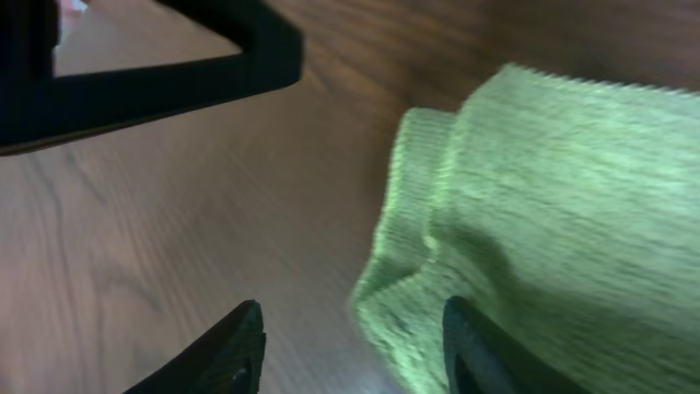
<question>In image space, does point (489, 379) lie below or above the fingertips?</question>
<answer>below</answer>
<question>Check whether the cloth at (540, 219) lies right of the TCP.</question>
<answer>yes</answer>
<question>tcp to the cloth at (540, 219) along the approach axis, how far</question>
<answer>0.01 meters</answer>
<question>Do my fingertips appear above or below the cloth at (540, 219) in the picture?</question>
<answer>below</answer>
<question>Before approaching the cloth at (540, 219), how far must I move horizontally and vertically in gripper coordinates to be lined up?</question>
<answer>right by 0.05 meters; up by 0.03 meters</answer>
